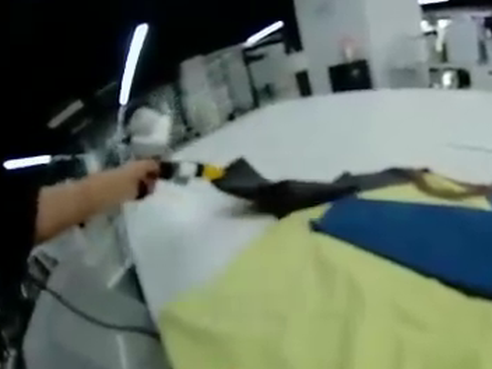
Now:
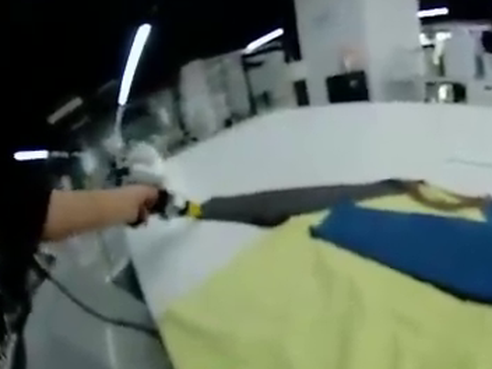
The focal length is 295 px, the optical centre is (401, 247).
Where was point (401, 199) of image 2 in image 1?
[406, 188]
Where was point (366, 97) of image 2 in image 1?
[369, 85]
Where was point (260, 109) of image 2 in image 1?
[263, 101]
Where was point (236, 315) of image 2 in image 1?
[236, 314]
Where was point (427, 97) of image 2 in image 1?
[430, 83]
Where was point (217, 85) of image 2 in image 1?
[218, 79]
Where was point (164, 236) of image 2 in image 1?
[165, 235]
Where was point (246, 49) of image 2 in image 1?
[246, 43]
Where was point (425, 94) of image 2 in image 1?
[429, 80]
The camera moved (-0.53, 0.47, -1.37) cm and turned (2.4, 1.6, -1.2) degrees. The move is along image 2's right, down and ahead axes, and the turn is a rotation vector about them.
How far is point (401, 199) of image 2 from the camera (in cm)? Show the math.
In image 1: (406, 188)
Lens distortion: small
With the camera's turn undone = (406, 188) rotated by (-2.4, -1.6, 1.2) degrees = (399, 201)
Shift in x = 399 - 401 = -2 px, too small to triangulate
Depth by eye ≈ 43.1 cm
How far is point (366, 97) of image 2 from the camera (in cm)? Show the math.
In image 1: (369, 85)
Lens distortion: too large to triangulate
Depth by eye ≈ 251.9 cm
